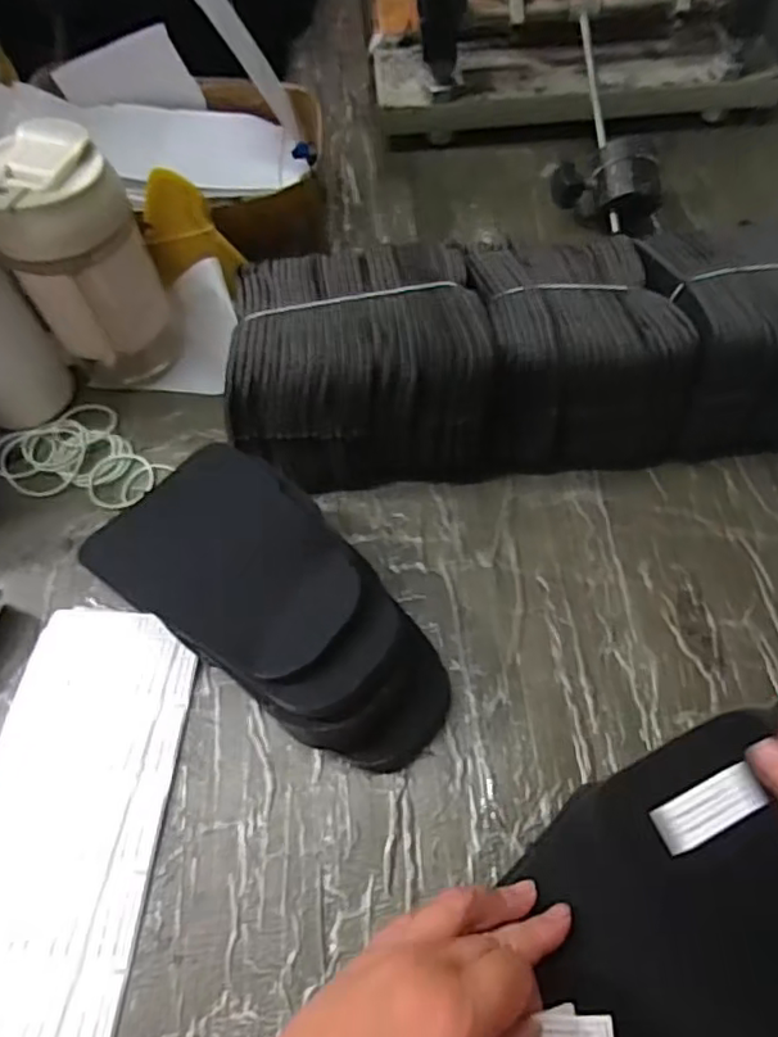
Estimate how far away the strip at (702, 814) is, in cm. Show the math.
Edges: (661, 837), (758, 781)
Physical span ~ 5.0 cm
Span in the image = sqrt((758 - 661)**2 + (837 - 781)**2) = 112 px
Focal length ~ 720 px
Distance from the camera = focal length * physical span / span in the image = 720 * 5.0 / 112 = 32.1 cm
